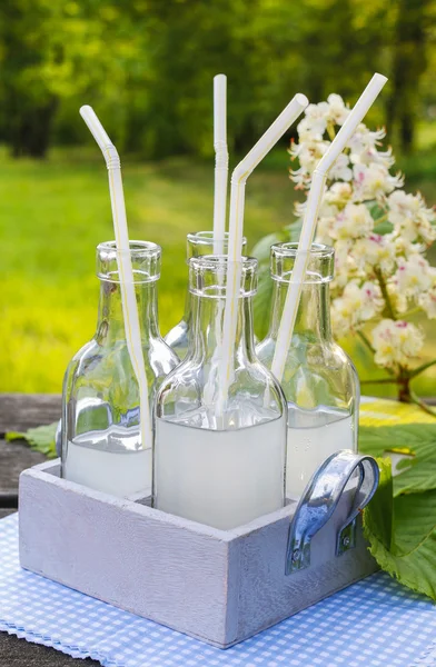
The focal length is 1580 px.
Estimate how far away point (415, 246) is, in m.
1.074
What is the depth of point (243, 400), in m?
0.794
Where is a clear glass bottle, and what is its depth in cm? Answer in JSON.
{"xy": [229, 440], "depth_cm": 77.5}
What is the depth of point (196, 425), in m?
0.794
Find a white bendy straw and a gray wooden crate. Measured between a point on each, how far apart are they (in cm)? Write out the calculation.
White bendy straw: pixel (124, 266), depth ≈ 81.2 cm
Gray wooden crate: pixel (179, 560), depth ≈ 77.3 cm
Offset across the image ≈ 14.9 cm
Depth offset = 81.2 - 77.3 = 3.9 cm
Distance = √(offset across the image² + depth offset²) = √(14.9² + 3.9²) = 15.4 cm
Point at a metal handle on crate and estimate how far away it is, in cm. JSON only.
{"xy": [328, 503], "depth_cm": 78.2}
